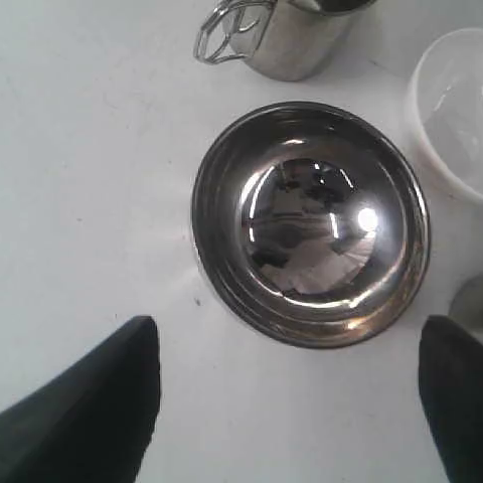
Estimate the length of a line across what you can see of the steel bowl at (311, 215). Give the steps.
True span ≈ 12.1 cm
Edge pixels: (310, 103), (310, 346)
Apparent span = 346 - 103 = 243 px
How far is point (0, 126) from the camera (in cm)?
26.4
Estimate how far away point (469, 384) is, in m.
0.092
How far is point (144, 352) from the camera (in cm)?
10.5
